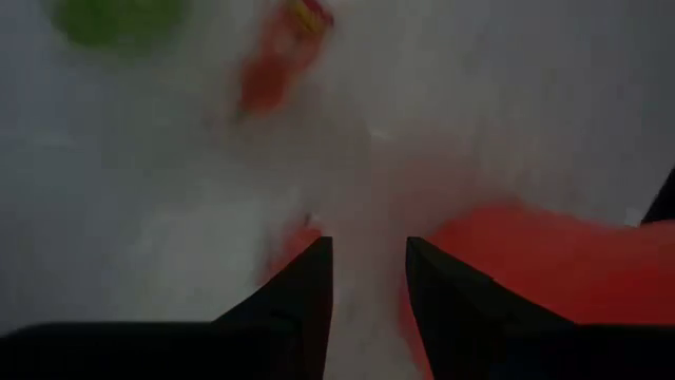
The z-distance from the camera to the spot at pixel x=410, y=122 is 0.159 m.
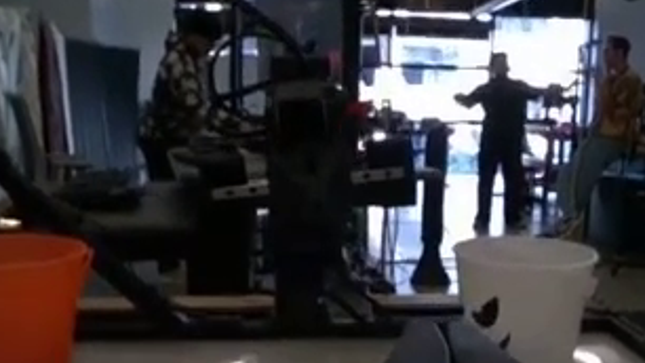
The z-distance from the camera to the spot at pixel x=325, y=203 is 0.585 m.
